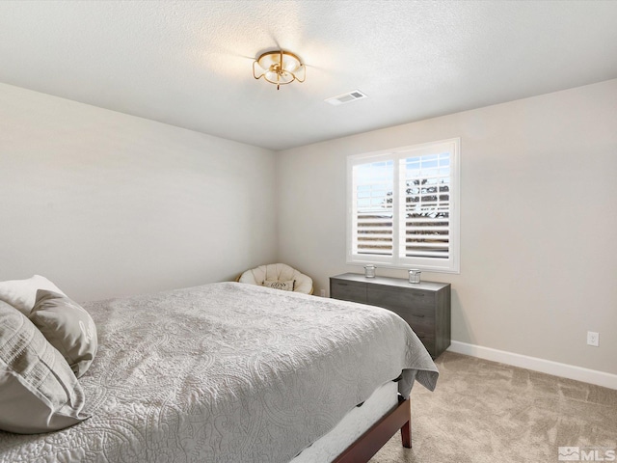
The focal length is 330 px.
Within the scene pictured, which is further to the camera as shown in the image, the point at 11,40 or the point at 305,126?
the point at 305,126

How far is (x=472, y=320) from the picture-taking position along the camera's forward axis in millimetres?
3381

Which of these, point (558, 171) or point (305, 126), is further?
point (305, 126)

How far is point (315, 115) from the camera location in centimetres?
348

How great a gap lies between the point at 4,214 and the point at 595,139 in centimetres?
492

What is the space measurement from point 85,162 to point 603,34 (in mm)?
4152

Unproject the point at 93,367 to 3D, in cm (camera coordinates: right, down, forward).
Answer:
(-83, 53, 129)

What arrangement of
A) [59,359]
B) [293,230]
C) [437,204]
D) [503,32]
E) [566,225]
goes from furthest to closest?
[293,230] → [437,204] → [566,225] → [503,32] → [59,359]

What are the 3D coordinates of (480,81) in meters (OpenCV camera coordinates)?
(1.38, -1.21, 2.68)

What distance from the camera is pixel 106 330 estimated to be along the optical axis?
1.75m

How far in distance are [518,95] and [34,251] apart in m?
4.47

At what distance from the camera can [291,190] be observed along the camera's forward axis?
496 centimetres

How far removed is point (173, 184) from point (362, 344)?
3076 mm

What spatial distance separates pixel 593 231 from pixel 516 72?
145cm

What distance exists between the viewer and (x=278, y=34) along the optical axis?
2.04 m

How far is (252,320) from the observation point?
6.34 ft

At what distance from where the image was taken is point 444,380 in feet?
9.27

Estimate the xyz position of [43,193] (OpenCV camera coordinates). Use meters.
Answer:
(-2.36, -0.34, 2.97)

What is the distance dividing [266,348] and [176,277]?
283 cm

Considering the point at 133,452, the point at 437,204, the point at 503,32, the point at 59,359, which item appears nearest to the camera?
the point at 133,452

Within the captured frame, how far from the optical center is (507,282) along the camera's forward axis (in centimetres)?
318

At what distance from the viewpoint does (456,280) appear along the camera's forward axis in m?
3.48

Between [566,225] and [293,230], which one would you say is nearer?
[566,225]
